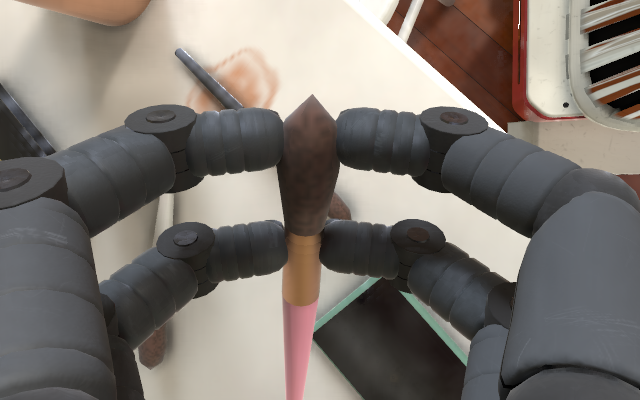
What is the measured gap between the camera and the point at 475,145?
0.092 m

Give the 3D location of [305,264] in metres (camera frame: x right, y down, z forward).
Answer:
(-0.004, 0.019, 0.126)

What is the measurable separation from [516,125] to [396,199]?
2.229 feet

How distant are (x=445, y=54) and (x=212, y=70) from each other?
2.576 ft

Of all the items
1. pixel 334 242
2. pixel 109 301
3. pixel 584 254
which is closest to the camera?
pixel 584 254

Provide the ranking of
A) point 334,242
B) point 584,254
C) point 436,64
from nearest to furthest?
point 584,254
point 334,242
point 436,64

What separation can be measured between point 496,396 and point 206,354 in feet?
0.861

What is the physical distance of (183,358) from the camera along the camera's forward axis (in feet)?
1.027

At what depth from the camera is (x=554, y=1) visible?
25.92 inches

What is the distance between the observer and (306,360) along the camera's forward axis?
0.528 feet

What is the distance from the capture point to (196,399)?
12.39 inches

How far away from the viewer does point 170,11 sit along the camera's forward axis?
0.278 metres

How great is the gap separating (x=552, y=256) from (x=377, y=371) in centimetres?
21.8

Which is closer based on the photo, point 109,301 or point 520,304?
point 520,304

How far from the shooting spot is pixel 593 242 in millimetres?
63

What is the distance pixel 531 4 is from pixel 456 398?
0.649m

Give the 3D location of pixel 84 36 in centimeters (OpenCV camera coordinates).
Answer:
(-16.7, -11.6, 30.0)

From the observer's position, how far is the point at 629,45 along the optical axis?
22.12 inches

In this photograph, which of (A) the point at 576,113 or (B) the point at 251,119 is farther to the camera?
(A) the point at 576,113

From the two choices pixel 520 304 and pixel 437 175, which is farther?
pixel 437 175

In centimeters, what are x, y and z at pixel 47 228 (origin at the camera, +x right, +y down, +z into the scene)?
(-4.2, 0.4, 6.5)

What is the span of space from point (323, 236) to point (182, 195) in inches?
7.67

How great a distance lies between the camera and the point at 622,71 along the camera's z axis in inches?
23.17
